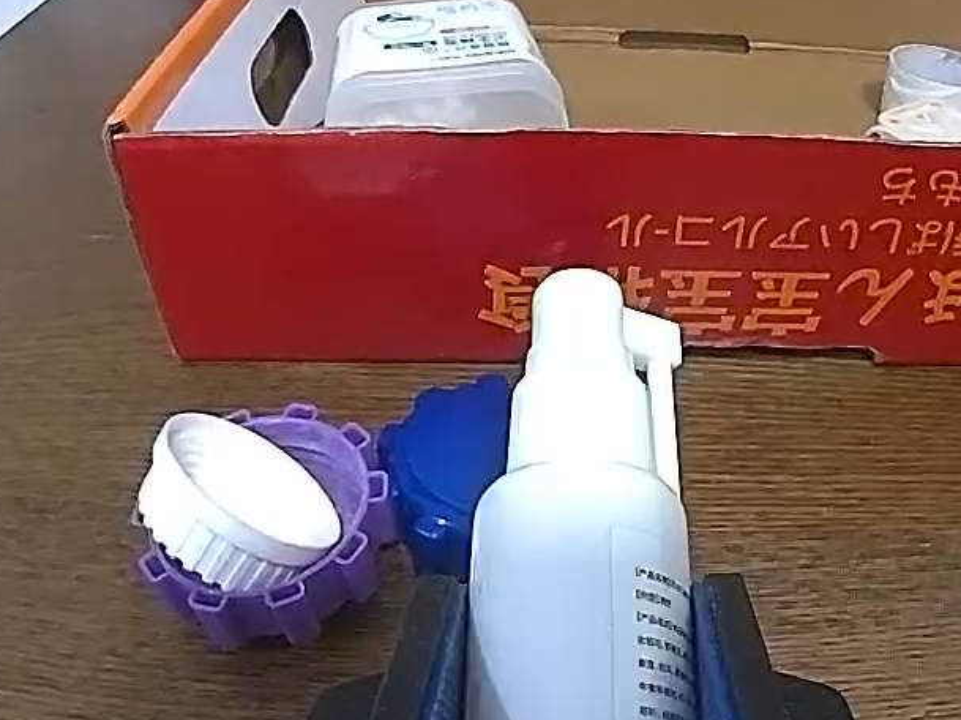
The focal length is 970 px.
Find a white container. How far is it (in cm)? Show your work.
Position in the image: (445, 68)
Edge pixels: (333, 63), (545, 63)
Size in the image = 545 - 333 = 212 px
True size ~ 5.9 cm
Distance = focal length * true size / size in the image = 970 * 5.9 / 212 = 27.0 cm
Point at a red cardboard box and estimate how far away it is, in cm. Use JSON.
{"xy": [742, 281], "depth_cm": 23.0}
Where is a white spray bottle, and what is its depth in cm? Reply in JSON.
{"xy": [584, 660], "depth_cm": 10.1}
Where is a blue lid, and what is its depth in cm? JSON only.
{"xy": [442, 471], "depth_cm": 19.8}
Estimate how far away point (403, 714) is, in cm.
8.6
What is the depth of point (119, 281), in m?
0.277
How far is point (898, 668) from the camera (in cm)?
18.1
